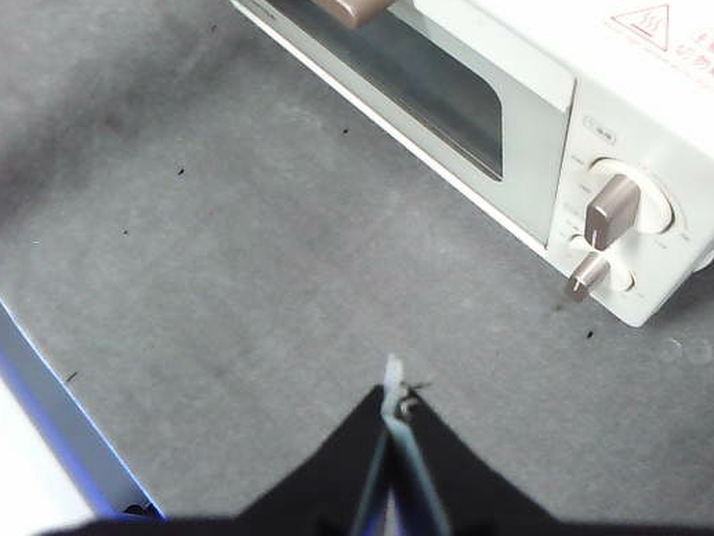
Input: Where along the depth axis is the surface at 49,265, counting from the camera? Answer in a sentence.
Output: The range from the camera to the surface at 49,265 is 18.0 inches.
Input: Of the oven at pixel 522,75 and the surface at 431,184, which one is farther from the camera? Answer in a sentence.
Output: When the surface at 431,184 and the oven at pixel 522,75 are compared by camera distance, the farther is the surface at 431,184.
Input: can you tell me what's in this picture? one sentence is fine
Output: a white toaster oven with brownish knobs sits on a grey surface scattered with a few dark specks, with a dark gripper at the bottom edge.
Input: Check whether the distance from the camera to the surface at 47,137 is below 9 inches.
Output: no
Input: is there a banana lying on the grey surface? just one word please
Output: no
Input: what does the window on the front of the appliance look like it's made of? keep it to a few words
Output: dark, see-through glass
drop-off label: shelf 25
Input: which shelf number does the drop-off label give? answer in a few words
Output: shelf 25
Input: How far does the surface at 659,260 lie from the point of view of this shot? Answer in a sentence.
Output: As far as I can tell, the surface at 659,260 is 9.7 inches from the camera.
